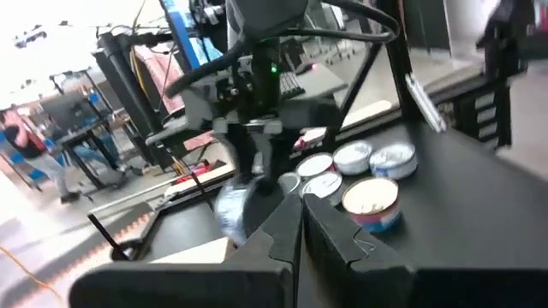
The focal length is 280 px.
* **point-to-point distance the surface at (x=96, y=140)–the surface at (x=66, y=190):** 927 mm
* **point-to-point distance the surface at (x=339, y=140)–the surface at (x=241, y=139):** 448 mm
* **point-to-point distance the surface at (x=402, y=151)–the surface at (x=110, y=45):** 1033 mm
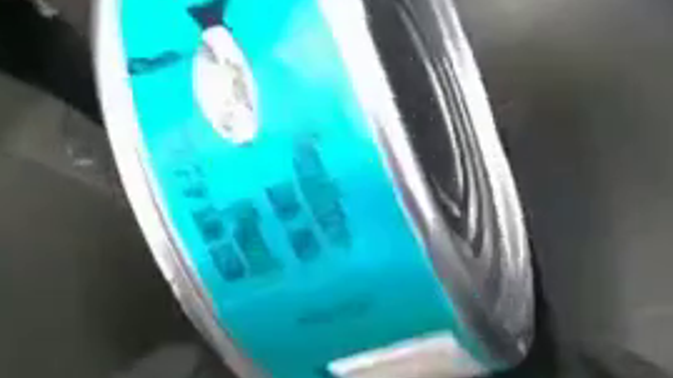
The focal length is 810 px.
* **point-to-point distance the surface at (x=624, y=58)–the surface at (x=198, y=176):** 99 mm
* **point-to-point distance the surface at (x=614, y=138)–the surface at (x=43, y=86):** 100 mm
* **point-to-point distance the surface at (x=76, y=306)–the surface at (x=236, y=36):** 131 mm
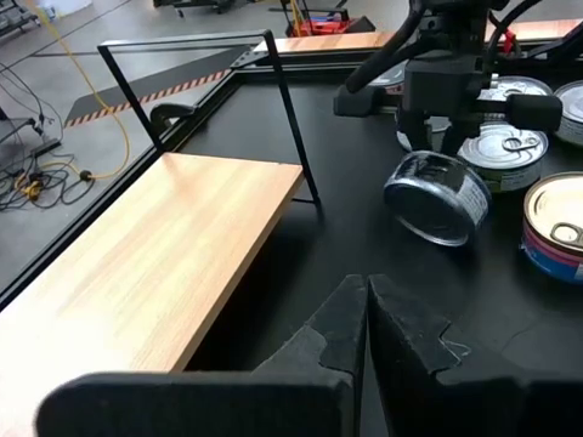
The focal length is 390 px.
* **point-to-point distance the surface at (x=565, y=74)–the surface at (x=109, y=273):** 564 mm
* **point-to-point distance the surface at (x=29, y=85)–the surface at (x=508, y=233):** 4569 mm
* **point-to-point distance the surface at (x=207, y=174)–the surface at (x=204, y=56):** 3295 mm
